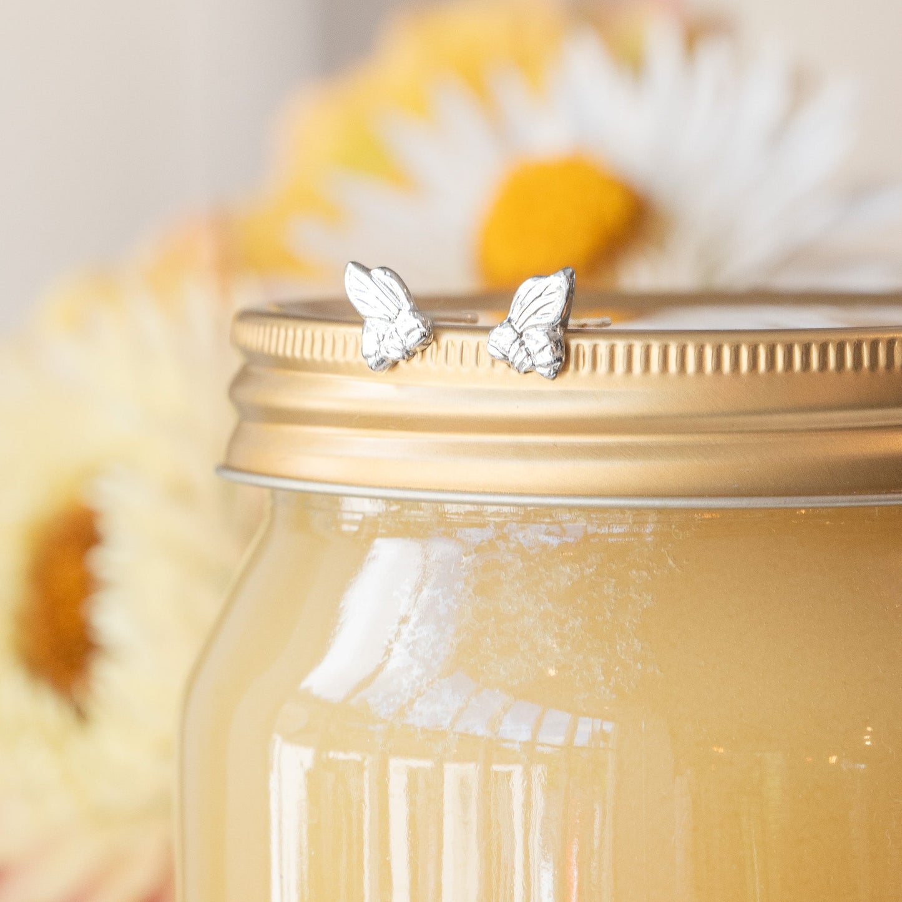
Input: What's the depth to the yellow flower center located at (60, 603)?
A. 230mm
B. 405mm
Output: A
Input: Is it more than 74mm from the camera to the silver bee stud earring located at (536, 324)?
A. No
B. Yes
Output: B
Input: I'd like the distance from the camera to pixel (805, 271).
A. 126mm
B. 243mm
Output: B
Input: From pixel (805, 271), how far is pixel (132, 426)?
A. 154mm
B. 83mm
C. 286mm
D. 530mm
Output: B
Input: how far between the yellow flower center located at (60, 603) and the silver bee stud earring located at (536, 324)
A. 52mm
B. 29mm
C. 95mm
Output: C
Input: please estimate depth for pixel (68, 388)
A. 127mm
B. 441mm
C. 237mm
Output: C
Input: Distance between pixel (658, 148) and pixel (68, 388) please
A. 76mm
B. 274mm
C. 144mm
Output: A
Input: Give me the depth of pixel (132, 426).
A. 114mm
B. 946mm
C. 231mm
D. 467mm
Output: C
